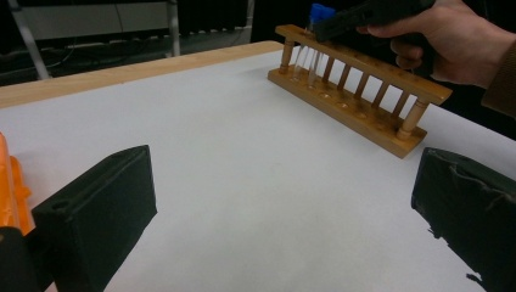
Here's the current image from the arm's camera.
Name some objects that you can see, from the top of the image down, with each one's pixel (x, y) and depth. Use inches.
1. wooden test tube rack: [397, 132]; 13.4 in
2. orange plastic object: [15, 212]; 6.6 in

